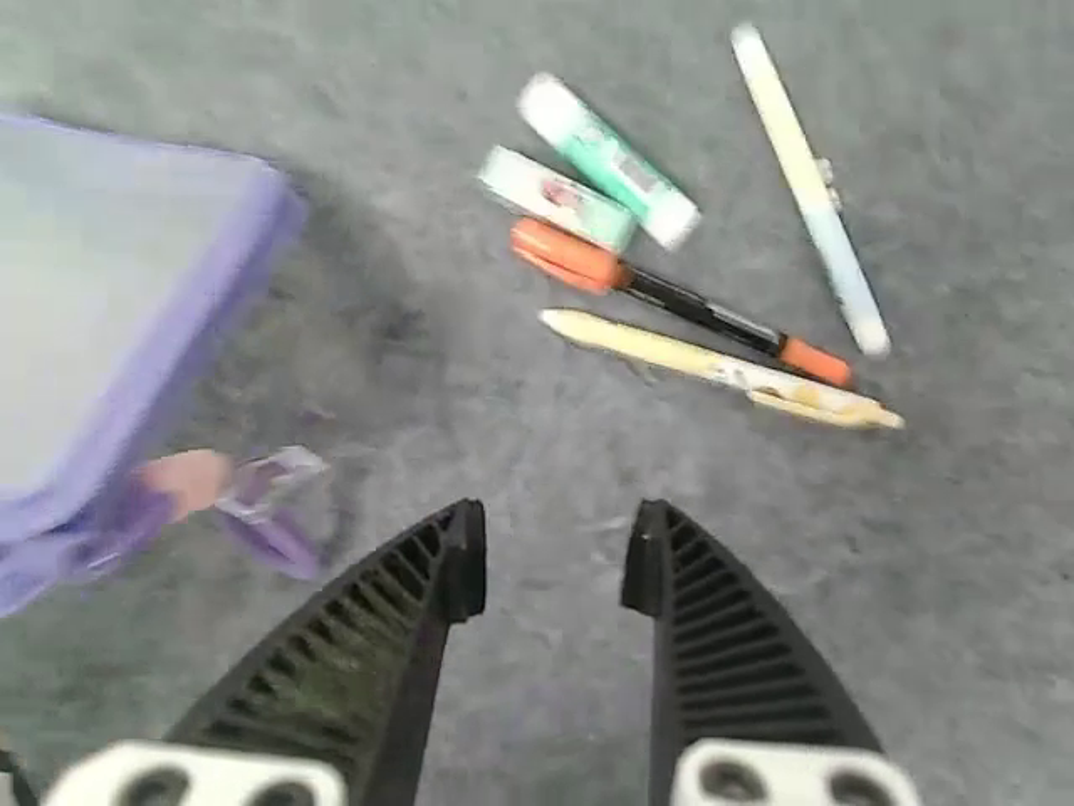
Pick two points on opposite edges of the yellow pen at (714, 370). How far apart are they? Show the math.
True size ≈ 14.8 cm
Endpoints: (540, 318), (903, 427)
Apparent size = √((903 - 540)² + (427 - 318)²) = 379 px
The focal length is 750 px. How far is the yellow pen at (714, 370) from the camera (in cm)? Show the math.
Depth = focal length × true size / apparent size = 750 × 14.8 / 379 = 29.3 cm
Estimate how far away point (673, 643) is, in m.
0.094
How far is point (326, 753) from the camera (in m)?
0.075
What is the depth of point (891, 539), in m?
0.292
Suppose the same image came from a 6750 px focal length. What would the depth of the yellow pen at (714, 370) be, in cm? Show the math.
Depth = focal length × true size / apparent size = 6750 × 14.8 / 379 = 263.6 cm
